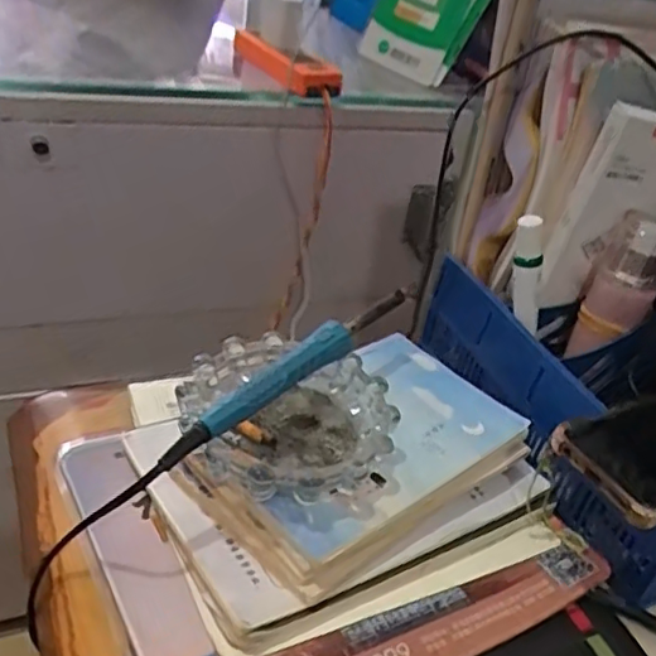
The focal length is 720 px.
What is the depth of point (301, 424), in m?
0.428
